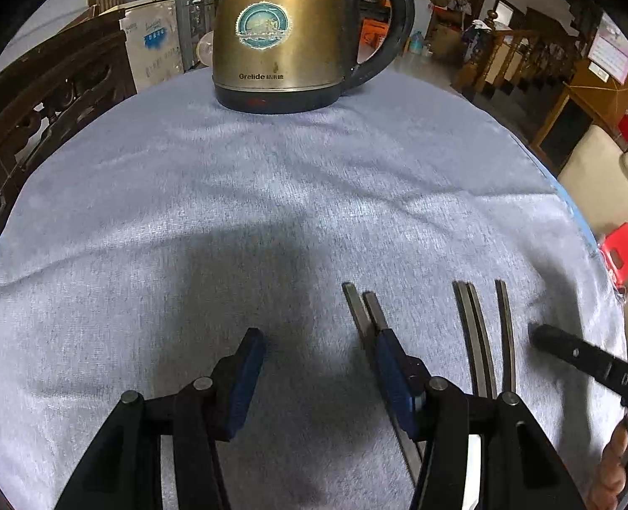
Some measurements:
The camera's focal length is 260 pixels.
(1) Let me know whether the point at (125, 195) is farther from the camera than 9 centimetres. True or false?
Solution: true
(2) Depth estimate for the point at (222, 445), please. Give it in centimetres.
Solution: Around 10.1 centimetres.
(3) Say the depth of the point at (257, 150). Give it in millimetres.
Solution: The depth is 214 millimetres.
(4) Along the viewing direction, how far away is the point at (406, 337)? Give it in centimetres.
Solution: The depth is 14.0 centimetres.
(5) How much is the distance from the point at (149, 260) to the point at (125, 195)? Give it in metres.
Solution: ~0.085 metres
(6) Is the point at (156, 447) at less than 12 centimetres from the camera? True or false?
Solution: true
